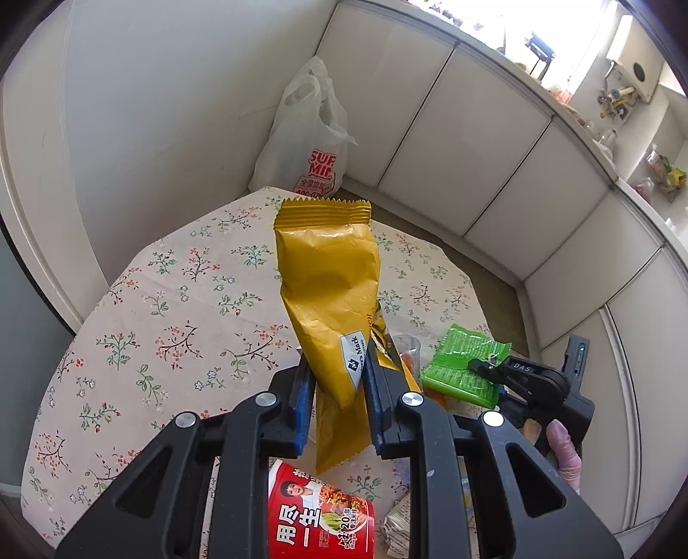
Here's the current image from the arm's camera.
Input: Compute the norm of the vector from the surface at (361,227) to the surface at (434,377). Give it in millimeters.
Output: 242 millimeters
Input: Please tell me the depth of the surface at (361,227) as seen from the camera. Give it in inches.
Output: 4.3 inches
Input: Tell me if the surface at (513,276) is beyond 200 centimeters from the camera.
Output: nope
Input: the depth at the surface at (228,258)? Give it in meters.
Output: 0.333 meters
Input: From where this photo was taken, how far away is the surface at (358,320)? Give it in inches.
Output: 4.1 inches
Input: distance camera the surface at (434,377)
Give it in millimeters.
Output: 284 millimeters
